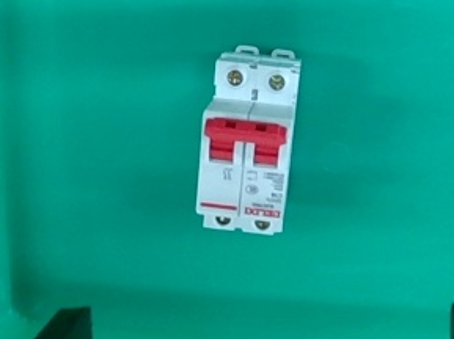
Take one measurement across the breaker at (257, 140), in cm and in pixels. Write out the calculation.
Physical size ≈ 3.4 cm
Opposite edges: (202, 135), (290, 144)
Size in the image = √((290 - 202)² + (144 - 135)²) = 88 px
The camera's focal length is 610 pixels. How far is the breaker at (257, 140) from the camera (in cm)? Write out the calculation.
Distance = focal length × physical size / size in the image = 610 × 3.4 / 88 = 23.6 cm
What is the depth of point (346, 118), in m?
0.304
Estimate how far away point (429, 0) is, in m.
0.289
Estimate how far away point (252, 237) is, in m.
0.320
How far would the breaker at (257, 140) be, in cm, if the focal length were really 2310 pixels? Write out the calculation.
Distance = focal length × physical size / size in the image = 2310 × 3.4 / 88 = 89.2 cm
